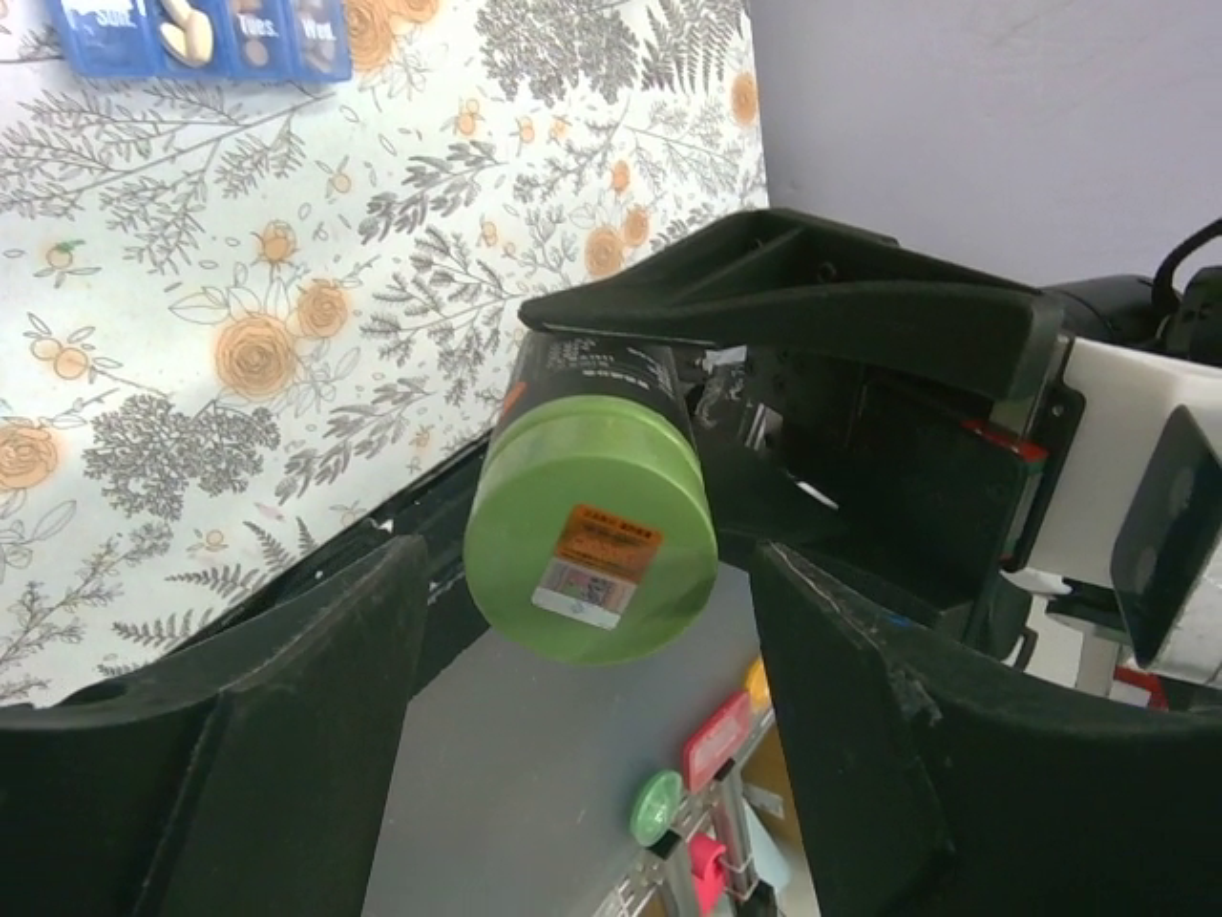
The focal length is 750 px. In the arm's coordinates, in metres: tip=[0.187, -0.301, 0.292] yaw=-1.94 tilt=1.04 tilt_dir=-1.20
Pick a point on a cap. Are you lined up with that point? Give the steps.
Cap: at (590, 535)
Where the gripper would land, going straight down: (589, 555)
Gap right in the picture ≈ -0.003 m
Gap up in the picture ≈ 0.007 m
Picture right, in the arm's axes = (cos(yaw), sin(yaw)) = (cos(-1.94), sin(-1.94)) = (-0.361, -0.933)
Picture up, in the arm's axes = (-sin(yaw), cos(yaw)) = (0.933, -0.361)
Move = gap right · picture right + gap up · picture up = -0.003 · (-0.361, -0.933) + 0.007 · (0.933, -0.361) = (0.008, 0.000) m
Target = tip + move = (0.187, -0.301) + (0.008, 0.000) = (0.195, -0.301) m
Distance to move = √(0.008² + 0.000²) = 0.008 m
Lined up (within 0.02 m)? 0.008 < 0.02, so yes
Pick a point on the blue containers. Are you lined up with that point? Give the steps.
Blue containers: at (201, 33)
Where the gripper would land, going straight down: (589, 555)
Gap right in the picture ≈ 0.051 m (measured parallel to the ground, though from here the point appears left of the landing spot)
Gap up in the picture ≈ 0.148 m
Picture right, in the arm's axes = (cos(yaw), sin(yaw)) = (cos(-1.94), sin(-1.94)) = (-0.361, -0.933)
Picture up, in the arm's axes = (-sin(yaw), cos(yaw)) = (0.933, -0.361)
Move = gap right · picture right + gap up · picture up = 0.051 · (-0.361, -0.933) + 0.148 · (0.933, -0.361) = (0.120, -0.101) m
Target = tip + move = (0.187, -0.301) + (0.120, -0.101) = (0.307, -0.402) m
Distance to move = √(0.120² + (-0.101)²) = 0.157 m
Lined up (within 0.02 m)? 0.157 ≥ 0.02, so no
